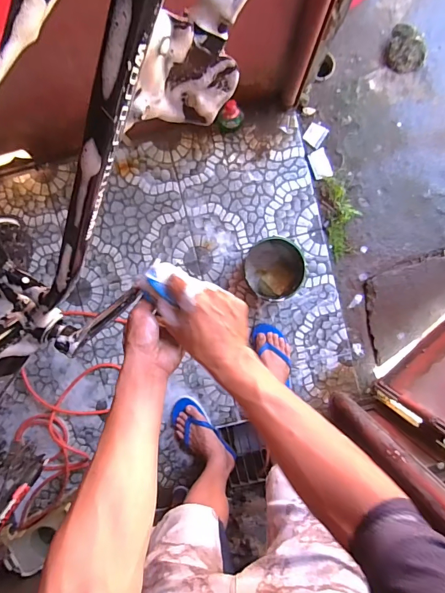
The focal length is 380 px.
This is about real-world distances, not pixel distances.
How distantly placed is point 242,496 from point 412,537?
1098mm

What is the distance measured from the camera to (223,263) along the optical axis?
120.9cm

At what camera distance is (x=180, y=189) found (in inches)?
47.16

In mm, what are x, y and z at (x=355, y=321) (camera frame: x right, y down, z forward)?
(439, 83, 1244)

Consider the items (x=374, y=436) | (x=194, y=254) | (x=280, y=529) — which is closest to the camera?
(x=280, y=529)

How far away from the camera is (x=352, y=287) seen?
4.067 ft

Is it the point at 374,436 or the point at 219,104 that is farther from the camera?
the point at 374,436

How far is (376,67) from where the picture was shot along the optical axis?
47.83 inches

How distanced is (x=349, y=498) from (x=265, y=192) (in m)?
0.98

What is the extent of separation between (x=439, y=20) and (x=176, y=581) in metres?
1.64

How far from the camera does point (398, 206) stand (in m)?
1.24

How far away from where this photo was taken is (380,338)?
124.6 cm

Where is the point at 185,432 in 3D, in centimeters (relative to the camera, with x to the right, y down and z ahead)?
(-12.0, 44.1, 120.8)

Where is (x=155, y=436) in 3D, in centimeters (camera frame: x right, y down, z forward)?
(-7.7, 16.1, 43.0)

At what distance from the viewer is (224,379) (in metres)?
0.45

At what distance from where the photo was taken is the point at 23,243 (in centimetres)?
44.7

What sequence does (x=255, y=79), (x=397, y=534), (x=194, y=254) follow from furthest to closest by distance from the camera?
(x=194, y=254) → (x=255, y=79) → (x=397, y=534)

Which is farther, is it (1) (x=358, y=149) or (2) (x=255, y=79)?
(1) (x=358, y=149)

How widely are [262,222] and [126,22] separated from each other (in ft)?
3.47

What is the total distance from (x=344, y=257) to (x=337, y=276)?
0.218 feet

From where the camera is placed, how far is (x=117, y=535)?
345mm

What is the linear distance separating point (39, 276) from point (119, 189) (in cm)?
38.5

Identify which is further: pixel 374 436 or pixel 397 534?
pixel 374 436
